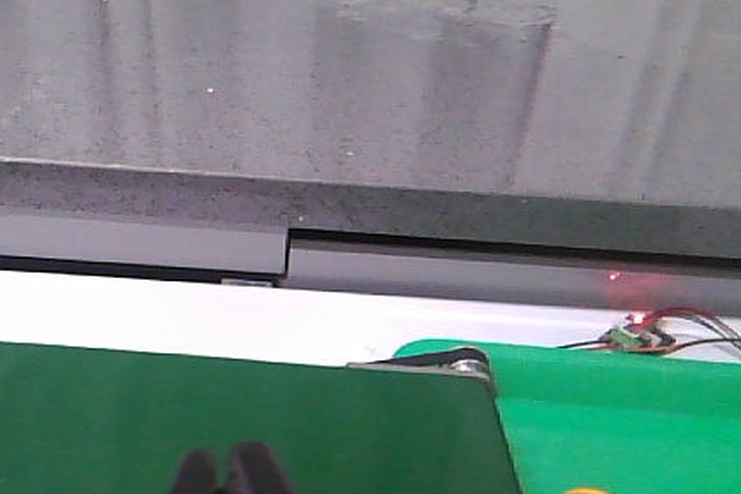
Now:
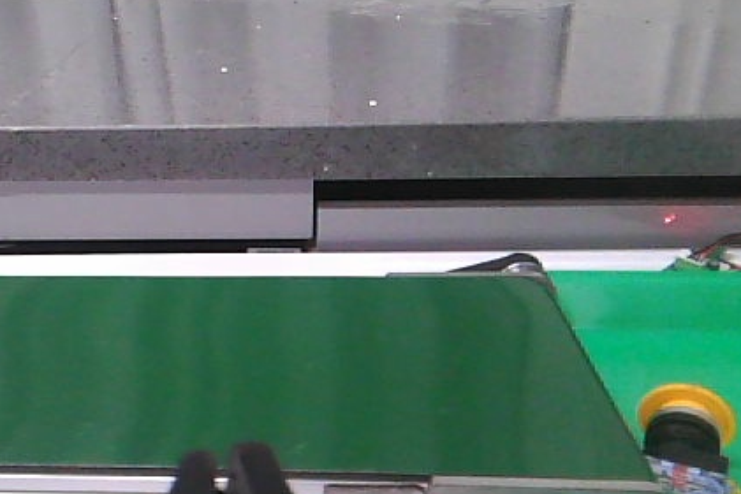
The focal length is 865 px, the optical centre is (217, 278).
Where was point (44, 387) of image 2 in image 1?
[34, 480]
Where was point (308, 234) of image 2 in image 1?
[280, 270]
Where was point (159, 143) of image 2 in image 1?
[144, 184]
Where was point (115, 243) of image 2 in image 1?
[96, 265]
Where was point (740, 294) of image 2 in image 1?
[663, 380]
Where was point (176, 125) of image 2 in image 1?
[162, 168]
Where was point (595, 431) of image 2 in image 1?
out of view
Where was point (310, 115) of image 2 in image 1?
[290, 164]
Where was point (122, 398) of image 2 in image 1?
out of view
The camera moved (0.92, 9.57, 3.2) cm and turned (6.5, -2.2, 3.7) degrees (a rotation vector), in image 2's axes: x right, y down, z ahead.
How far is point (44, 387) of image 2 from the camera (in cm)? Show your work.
Match in image 1: (34, 480)
Lens distortion: small
Without the rotation = (34, 480) rotated by (-6.5, 2.2, -3.7) degrees = (80, 596)
Shift in y = 596 - 387 = 209 px
Pixels from centre = 596 - 278 = 318 px
Depth = (focal length * move down - pixels from centre * move ahead) / shift = (865 * 9.57 - 318 * 3.2) / 209 = (8278.05 - 1017.6) / 209 = 7260.45 / 209 = 34.7 cm
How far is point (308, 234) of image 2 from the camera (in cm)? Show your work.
Match in image 1: (280, 270)
Lens distortion: small
Without the rotation = (280, 270) rotated by (-6.5, 2.2, -3.7) degrees = (316, 363)
Shift in y = 363 - 234 = 129 px
Pixels from centre = 363 - 278 = 85 px
Depth = (focal length * move down - pixels from centre * move ahead) / shift = (865 * 9.57 - 85 * 3.2) / 129 = (8278.05 - 272) / 129 = 8006.05 / 129 = 62.1 cm
